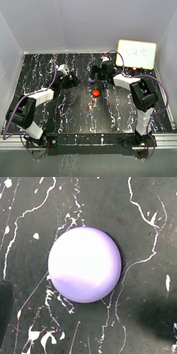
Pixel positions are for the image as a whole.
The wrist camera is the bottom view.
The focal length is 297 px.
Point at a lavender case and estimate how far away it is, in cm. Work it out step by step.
Location: (85, 264)
Edges: (84, 226), (84, 303)
Size in the image = 303 − 226 = 77 px
Actual size ≈ 5.0 cm
Depth = focal length × actual size ÷ size in the image = 297 × 5.0 ÷ 77 = 19.3 cm
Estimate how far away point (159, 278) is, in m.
0.191
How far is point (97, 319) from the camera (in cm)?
20.4
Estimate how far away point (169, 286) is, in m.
0.189
